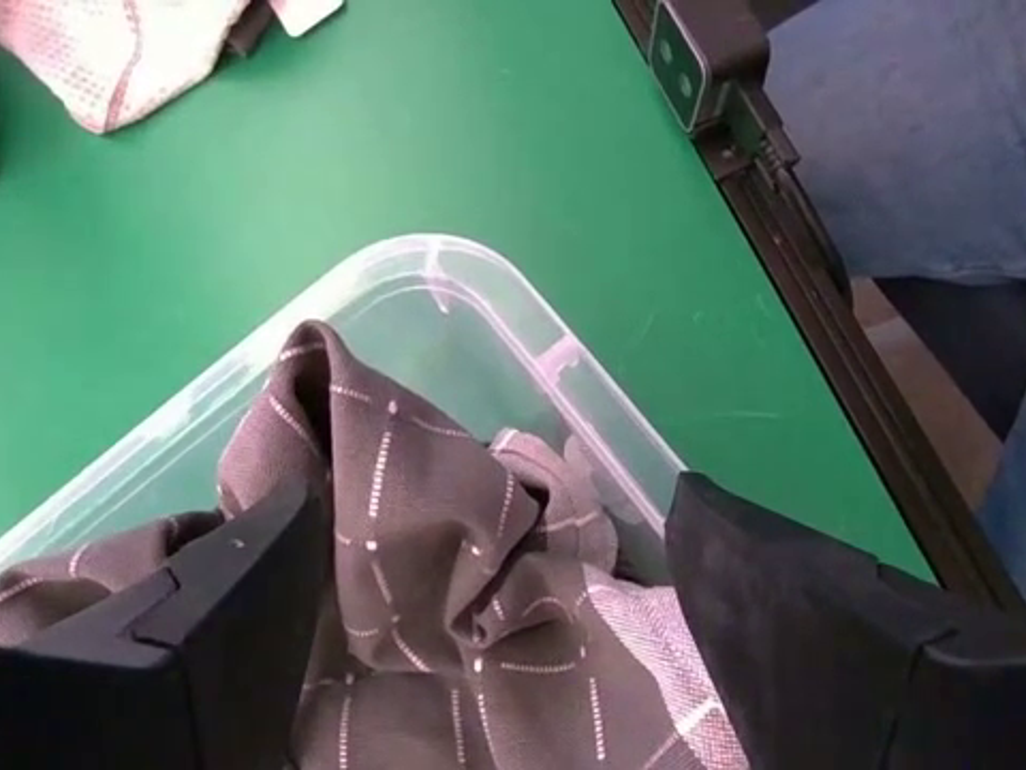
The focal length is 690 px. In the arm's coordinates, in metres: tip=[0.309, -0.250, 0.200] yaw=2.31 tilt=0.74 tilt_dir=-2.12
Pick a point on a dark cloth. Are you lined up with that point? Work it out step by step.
Dark cloth: at (445, 559)
Where the gripper would land if lowered vertically: (539, 560)
Gap right in the image ≈ -0.022 m
Gap up in the image ≈ 0.000 m
Image right, in the arm's axes = (cos(yaw), sin(yaw)) = (cos(2.31), sin(2.31)) = (-0.674, 0.739)
Image up, in the arm's axes = (-sin(yaw), cos(yaw)) = (-0.739, -0.674)
Move = gap right × image right + gap up × image up = -0.022 × (-0.674, 0.739) + 0.000 × (-0.739, -0.674) = (0.015, -0.016) m
Goal = tip + move = (0.309, -0.250) + (0.015, -0.016) = (0.324, -0.266) m
Distance to move = √(0.015² + (-0.016)²) = 0.022 m
Lined up (within 0.02 m)? 0.022 ≥ 0.02, so no
